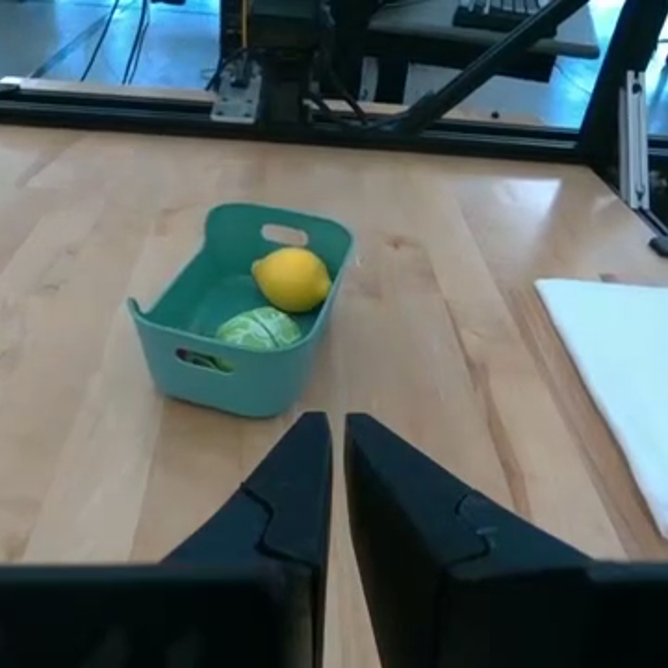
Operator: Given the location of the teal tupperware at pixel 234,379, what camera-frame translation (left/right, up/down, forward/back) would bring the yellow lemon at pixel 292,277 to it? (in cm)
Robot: left by 3.0, down by 6.1, back by 7.7
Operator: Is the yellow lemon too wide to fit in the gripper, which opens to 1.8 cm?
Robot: yes
